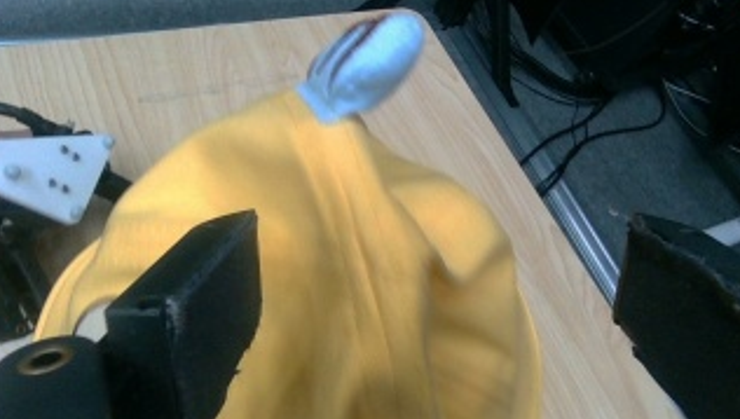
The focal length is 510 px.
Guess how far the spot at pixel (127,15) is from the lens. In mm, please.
1287 mm.
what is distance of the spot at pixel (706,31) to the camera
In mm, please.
1540 mm.
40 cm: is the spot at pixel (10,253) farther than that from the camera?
No.
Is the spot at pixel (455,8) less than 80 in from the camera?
Yes.
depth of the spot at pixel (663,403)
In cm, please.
43.9 cm.
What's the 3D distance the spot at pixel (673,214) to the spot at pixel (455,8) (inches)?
34.8 in.
